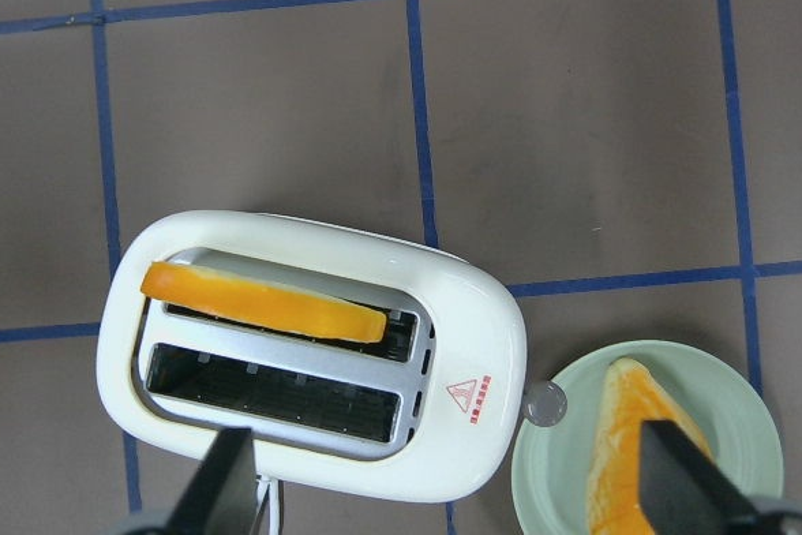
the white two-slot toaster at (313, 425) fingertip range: 19cm
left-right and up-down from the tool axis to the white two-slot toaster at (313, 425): left by 6cm and down by 7cm
